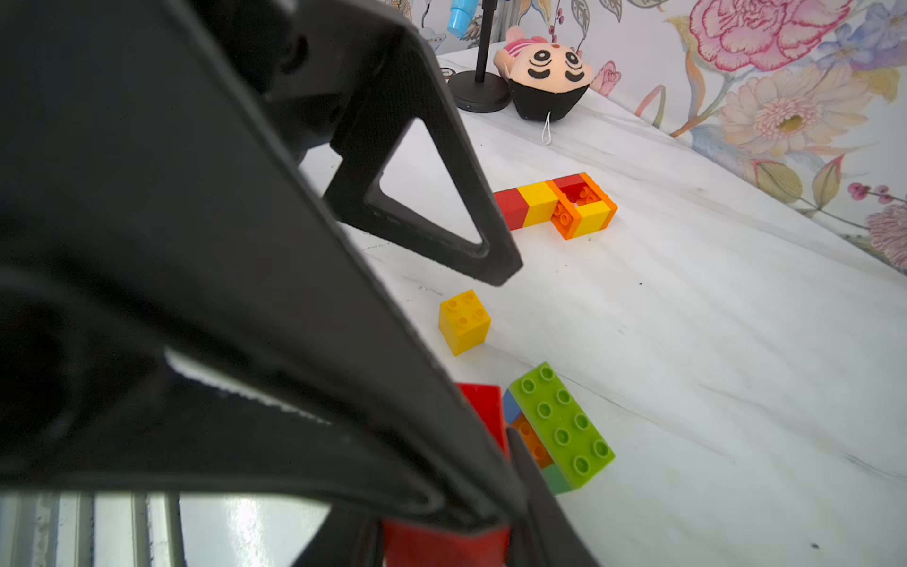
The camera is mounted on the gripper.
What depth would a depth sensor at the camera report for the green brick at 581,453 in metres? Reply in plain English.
The z-distance from the camera to the green brick at 581,453 is 0.188 meters.
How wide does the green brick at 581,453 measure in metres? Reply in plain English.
In reality, the green brick at 581,453 is 0.032 meters wide.
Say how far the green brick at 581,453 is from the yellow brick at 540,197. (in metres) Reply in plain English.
The straight-line distance between the green brick at 581,453 and the yellow brick at 540,197 is 0.251 meters.
